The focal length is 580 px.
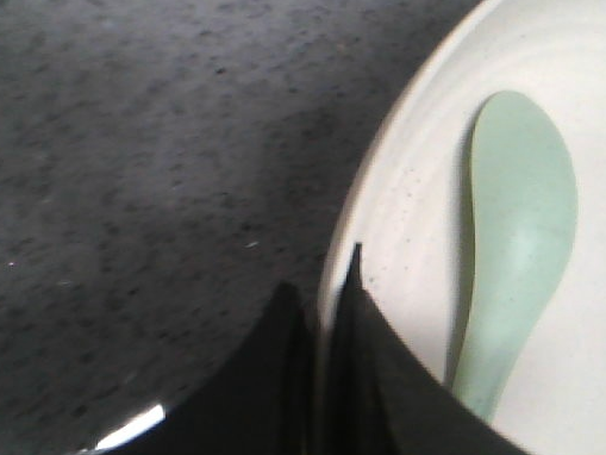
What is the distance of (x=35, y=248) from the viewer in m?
0.16

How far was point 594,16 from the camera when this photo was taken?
0.547 feet

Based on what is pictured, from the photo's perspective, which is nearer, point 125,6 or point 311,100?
point 125,6

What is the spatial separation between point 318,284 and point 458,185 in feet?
0.19

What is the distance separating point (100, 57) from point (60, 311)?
0.240ft

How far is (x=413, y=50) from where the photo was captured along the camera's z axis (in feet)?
0.72

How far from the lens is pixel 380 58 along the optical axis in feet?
0.70

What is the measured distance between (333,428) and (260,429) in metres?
0.04

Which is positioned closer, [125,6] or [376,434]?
[376,434]

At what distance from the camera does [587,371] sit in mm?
190

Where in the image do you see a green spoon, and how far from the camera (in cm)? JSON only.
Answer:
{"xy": [518, 237], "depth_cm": 17.2}

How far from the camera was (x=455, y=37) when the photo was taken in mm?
122

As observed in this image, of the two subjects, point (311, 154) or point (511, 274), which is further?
point (311, 154)

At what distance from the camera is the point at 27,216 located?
16.2 centimetres

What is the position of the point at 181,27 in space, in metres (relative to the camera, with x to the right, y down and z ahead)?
(-0.038, -0.063, 0.183)

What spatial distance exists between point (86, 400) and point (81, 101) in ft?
0.27

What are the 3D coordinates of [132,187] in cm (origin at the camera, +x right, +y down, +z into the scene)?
(-5.0, -1.2, 17.4)

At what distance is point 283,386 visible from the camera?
8.7 cm
